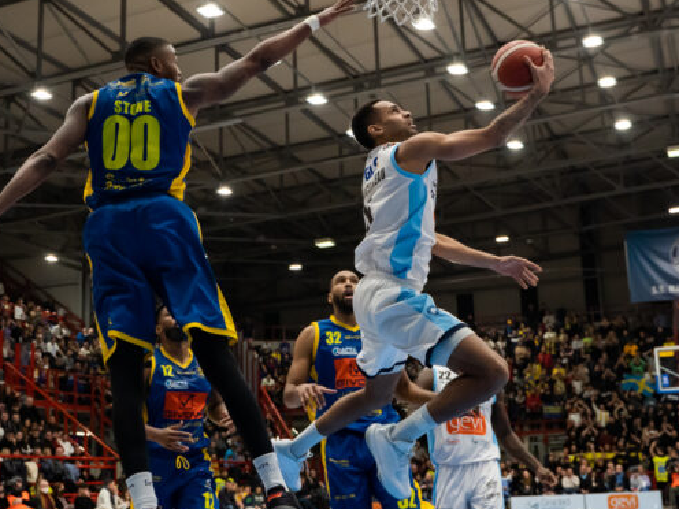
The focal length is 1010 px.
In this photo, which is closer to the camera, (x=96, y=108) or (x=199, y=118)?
(x=96, y=108)

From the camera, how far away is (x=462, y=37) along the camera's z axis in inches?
792

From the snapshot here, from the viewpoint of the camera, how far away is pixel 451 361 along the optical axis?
468 centimetres

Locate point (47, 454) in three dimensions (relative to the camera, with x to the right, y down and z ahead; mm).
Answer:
(-5875, 4032, 20697)

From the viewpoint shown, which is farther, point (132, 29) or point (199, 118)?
point (199, 118)

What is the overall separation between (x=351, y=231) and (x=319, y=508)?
1785 cm

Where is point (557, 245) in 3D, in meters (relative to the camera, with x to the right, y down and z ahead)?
(8.60, -0.35, 39.31)

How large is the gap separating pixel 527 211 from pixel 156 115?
33.5 m

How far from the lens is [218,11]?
1863cm

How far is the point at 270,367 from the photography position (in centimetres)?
3576

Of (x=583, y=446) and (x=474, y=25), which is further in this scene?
(x=583, y=446)

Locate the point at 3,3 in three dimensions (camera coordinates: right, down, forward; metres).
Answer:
(-6.42, -4.81, 19.41)

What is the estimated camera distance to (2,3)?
19397 mm

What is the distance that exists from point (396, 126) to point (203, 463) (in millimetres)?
2518

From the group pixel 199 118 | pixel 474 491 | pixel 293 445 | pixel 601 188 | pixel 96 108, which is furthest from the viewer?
pixel 601 188

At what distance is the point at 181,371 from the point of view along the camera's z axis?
6.57m

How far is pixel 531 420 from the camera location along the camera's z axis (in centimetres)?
3262

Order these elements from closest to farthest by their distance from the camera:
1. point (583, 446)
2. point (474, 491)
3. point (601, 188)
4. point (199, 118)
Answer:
1. point (474, 491)
2. point (199, 118)
3. point (583, 446)
4. point (601, 188)

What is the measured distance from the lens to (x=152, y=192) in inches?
155

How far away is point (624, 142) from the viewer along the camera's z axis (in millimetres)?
29502

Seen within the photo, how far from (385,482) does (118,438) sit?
2083 millimetres

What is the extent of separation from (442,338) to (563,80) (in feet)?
70.5

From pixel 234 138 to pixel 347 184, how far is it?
566 cm
